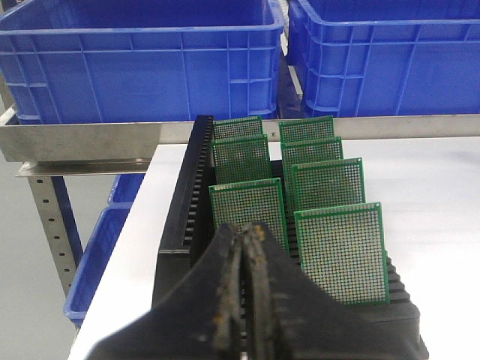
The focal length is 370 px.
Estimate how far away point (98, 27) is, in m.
0.801
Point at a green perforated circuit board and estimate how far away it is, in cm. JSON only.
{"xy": [340, 239], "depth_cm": 26.3}
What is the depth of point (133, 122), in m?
0.582
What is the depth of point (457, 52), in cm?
53.6
